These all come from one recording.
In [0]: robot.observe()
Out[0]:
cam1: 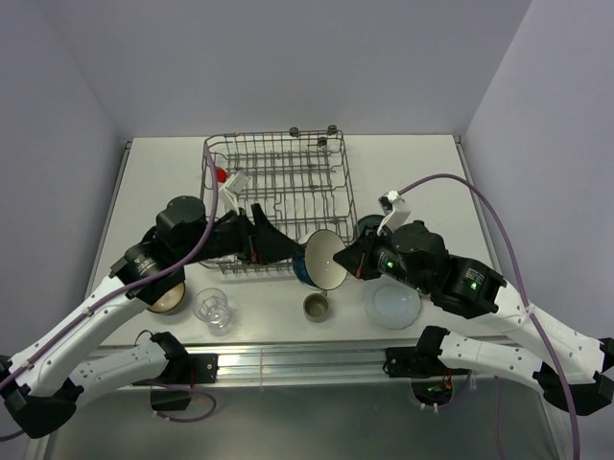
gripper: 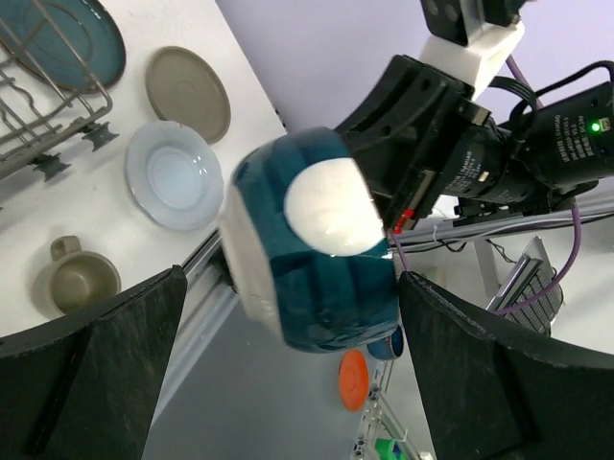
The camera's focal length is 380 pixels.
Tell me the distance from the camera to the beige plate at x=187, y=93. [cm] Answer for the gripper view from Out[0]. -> approx. 55.0 cm
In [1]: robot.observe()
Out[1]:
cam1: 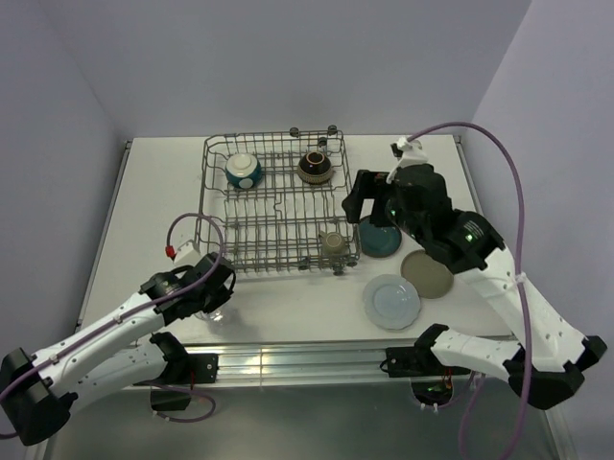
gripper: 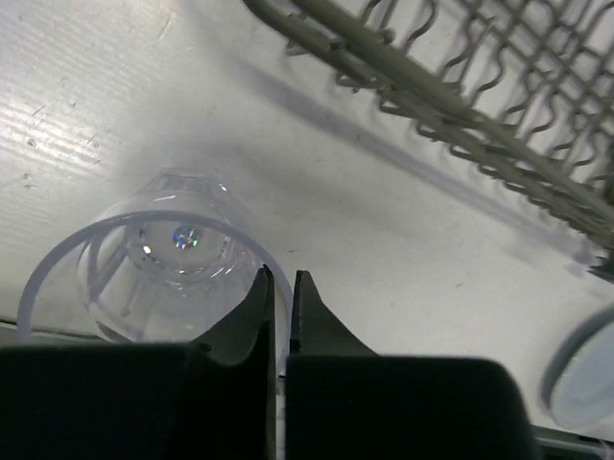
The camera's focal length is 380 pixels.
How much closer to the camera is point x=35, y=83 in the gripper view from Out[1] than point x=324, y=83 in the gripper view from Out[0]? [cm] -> 55.9 cm
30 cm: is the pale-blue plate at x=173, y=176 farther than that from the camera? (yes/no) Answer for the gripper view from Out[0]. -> yes
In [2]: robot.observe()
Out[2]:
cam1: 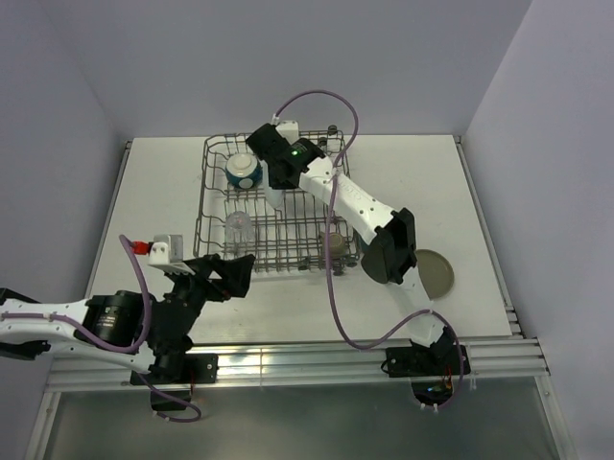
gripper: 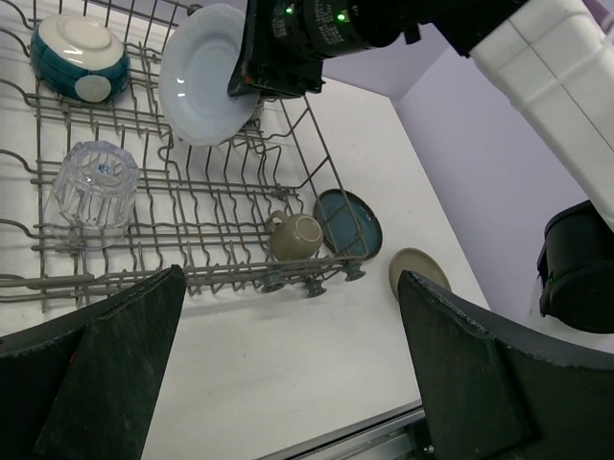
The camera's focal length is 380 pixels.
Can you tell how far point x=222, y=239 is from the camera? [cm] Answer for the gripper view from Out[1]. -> approx. 20.4 cm
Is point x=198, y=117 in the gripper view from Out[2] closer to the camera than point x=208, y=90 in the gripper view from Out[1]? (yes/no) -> no
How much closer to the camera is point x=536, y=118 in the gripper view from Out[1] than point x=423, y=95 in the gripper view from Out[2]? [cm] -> 70.3 cm
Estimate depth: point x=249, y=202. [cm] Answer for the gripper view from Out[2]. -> approx. 56.7 cm
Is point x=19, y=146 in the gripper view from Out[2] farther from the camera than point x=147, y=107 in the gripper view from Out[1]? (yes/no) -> yes
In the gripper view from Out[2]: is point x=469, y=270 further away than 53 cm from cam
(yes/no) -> yes
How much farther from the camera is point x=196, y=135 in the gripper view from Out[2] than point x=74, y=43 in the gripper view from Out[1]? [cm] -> 25.8 cm
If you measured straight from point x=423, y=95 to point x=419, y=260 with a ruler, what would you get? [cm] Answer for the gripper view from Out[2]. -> approx. 48.3 cm
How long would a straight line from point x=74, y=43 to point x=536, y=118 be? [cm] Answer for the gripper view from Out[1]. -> approx. 26.9 cm
